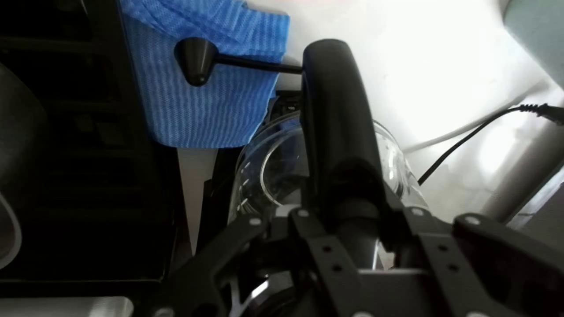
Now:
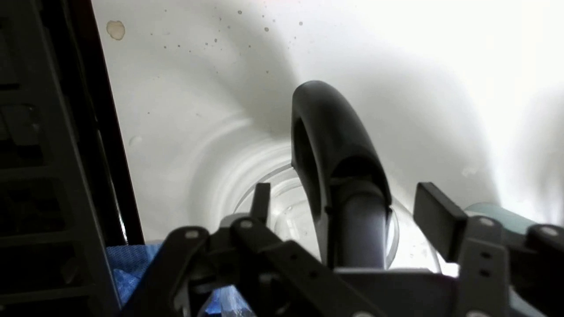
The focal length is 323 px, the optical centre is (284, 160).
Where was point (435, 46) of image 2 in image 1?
out of view
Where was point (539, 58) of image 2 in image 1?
out of view
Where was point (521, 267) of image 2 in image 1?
on the gripper
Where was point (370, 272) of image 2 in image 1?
on the gripper
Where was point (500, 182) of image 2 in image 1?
out of view
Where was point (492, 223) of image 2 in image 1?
on the gripper
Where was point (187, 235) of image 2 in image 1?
on the gripper
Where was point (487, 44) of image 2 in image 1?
out of view
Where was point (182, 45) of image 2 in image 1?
out of view
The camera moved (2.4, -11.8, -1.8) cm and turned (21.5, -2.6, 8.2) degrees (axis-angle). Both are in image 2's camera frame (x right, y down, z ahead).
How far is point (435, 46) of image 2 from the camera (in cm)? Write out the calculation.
In image 1: out of view, so can't triangulate
Depth ≈ 25.0 cm
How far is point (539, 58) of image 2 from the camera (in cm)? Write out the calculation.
In image 1: out of view, so can't triangulate
Depth ≈ 26.0 cm
